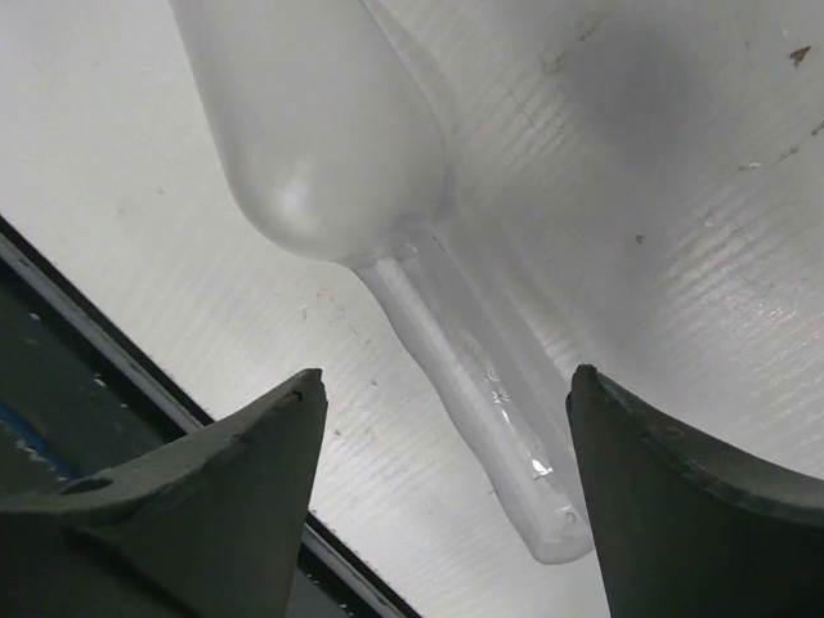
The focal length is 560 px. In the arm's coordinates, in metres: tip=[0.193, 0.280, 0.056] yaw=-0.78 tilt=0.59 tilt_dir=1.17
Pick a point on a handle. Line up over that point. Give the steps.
Handle: at (421, 290)
Spot straight below the gripper: (478, 326)
Offset right in the image ≈ -0.020 m
Offset up in the image ≈ 0.011 m
Image right, in the arm's axes = (cos(yaw), sin(yaw)) = (cos(-0.78), sin(-0.78)) = (0.711, -0.703)
Image up, in the arm's axes = (-sin(yaw), cos(yaw)) = (0.703, 0.711)
Move = offset right × image right + offset up × image up = -0.020 × (0.711, -0.703) + 0.011 × (0.703, 0.711) = (-0.006, 0.022) m
Goal = tip + move = (0.193, 0.280) + (-0.006, 0.022) = (0.187, 0.302) m
Distance to move = √((-0.006)² + 0.022²) = 0.023 m
Already lined up (within 0.02 m)? 0.023 ≥ 0.02, so no
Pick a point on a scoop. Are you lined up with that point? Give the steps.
Scoop: at (327, 138)
Spot straight below the gripper: (478, 326)
Offset right in the image ≈ -0.049 m
Offset up in the image ≈ 0.061 m
Image right, in the arm's axes = (cos(yaw), sin(yaw)) = (cos(-0.78), sin(-0.78)) = (0.711, -0.703)
Image up, in the arm's axes = (-sin(yaw), cos(yaw)) = (0.703, 0.711)
Move = offset right × image right + offset up × image up = -0.049 × (0.711, -0.703) + 0.061 × (0.703, 0.711) = (0.008, 0.078) m
Goal = tip + move = (0.193, 0.280) + (0.008, 0.078) = (0.201, 0.358) m
Distance to move = √(0.008² + 0.078²) = 0.078 m
Lined up (within 0.02 m)? 0.078 ≥ 0.02, so no
